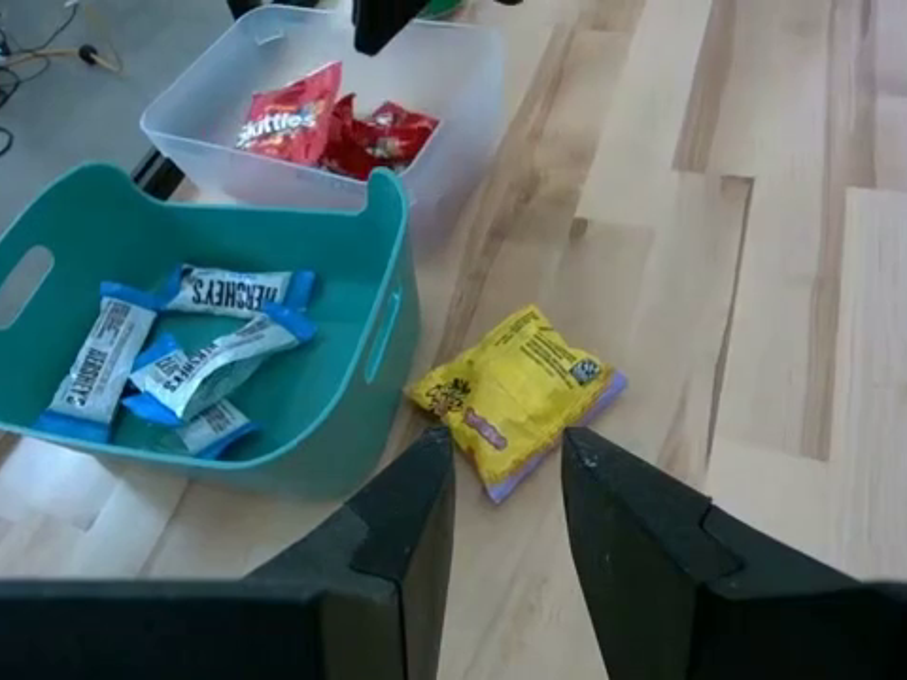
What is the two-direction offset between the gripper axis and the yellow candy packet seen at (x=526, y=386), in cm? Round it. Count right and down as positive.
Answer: +2, +5
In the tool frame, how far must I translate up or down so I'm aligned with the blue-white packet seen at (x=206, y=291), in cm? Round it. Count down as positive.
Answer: +3
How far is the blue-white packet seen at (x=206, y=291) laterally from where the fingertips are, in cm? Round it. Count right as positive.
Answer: -15
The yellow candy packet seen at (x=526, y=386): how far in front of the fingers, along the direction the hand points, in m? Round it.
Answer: 0.15
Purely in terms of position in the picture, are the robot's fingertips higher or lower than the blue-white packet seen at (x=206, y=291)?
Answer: lower
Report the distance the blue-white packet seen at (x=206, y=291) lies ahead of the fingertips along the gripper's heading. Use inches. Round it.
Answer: 9
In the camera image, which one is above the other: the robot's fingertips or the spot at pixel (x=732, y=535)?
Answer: the robot's fingertips
